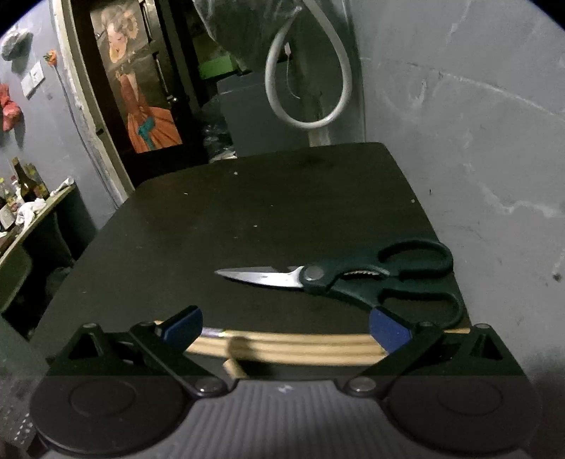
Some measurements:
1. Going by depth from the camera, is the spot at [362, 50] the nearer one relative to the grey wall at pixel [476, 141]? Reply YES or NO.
NO.
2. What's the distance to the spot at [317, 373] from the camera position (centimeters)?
It's about 14.7 cm away.
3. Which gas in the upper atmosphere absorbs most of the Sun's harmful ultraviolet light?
Ozone absorbs most of the Sun's harmful ultraviolet light.
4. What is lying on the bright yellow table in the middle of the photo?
The table in the middle is black, not bright yellow, and it has a pair of scissors and some thin pale sticks on it.
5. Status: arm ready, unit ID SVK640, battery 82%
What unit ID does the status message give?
The status message gives the unit ID as SVK640.
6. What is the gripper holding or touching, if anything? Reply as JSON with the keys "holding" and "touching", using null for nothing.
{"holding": null, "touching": null}
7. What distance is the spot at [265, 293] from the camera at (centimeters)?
About 20.4 cm.
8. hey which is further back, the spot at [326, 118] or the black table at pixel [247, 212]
Probably the spot at [326, 118].
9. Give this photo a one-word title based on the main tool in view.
Scissors
